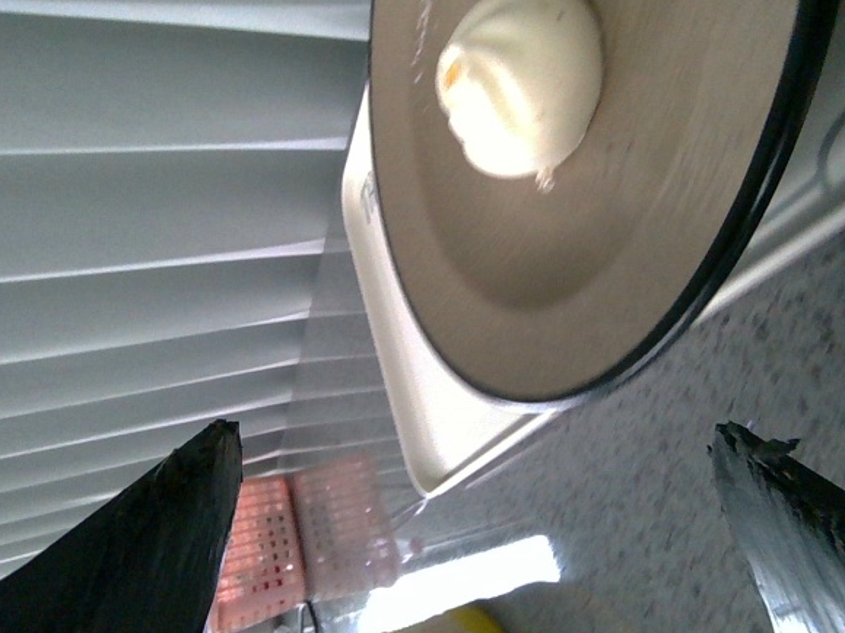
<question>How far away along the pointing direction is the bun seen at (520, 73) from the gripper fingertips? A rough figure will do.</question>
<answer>roughly 9 centimeters</answer>
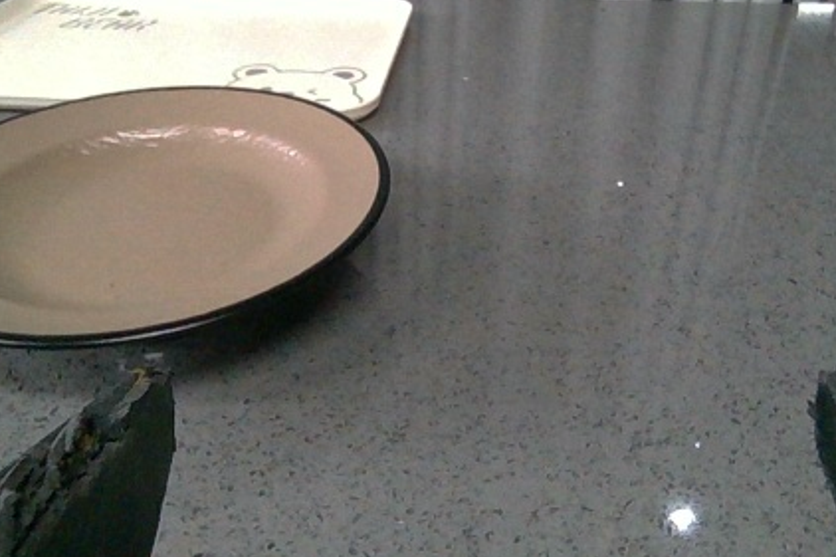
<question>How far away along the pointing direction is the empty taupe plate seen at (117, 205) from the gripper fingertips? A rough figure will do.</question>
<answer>roughly 27 centimeters</answer>
